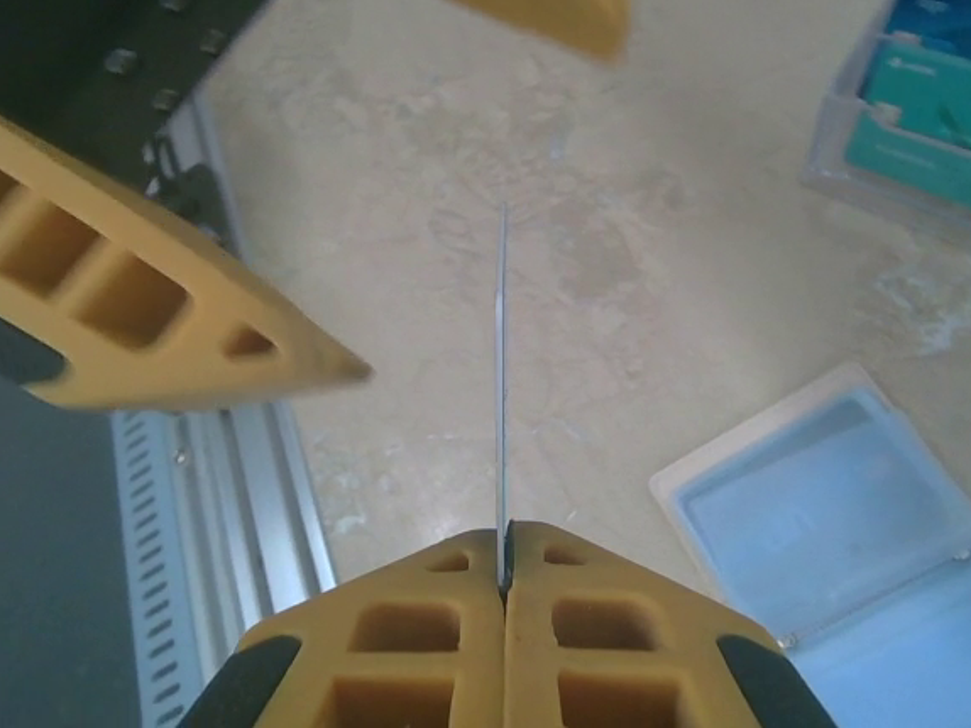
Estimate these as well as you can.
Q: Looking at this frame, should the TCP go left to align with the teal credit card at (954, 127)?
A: No
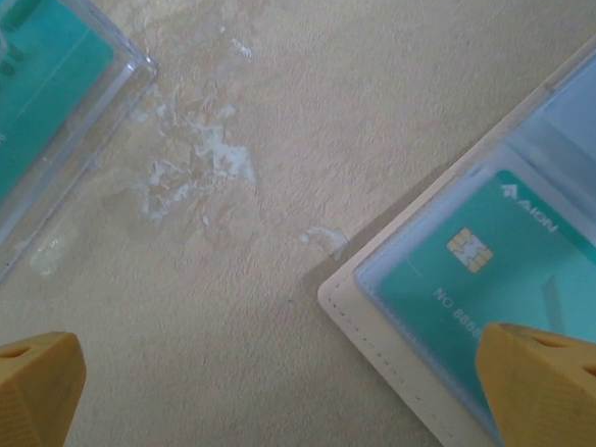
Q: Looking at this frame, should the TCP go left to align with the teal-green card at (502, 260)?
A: No
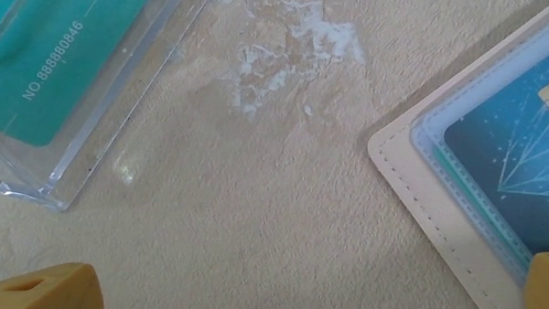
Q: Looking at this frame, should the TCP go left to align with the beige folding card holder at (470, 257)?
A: No
